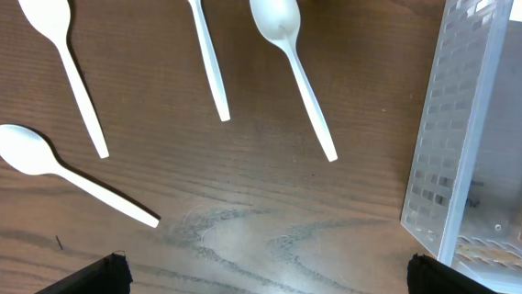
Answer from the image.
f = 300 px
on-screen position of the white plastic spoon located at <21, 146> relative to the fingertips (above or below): above
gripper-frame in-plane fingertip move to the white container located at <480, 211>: right: 19.7 centimeters; down: 8.4 centimeters
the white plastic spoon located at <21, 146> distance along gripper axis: 17.4 centimeters
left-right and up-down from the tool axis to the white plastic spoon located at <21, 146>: left: 21.9 centimeters; down: 2.8 centimeters
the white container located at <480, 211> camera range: 27.0 centimeters
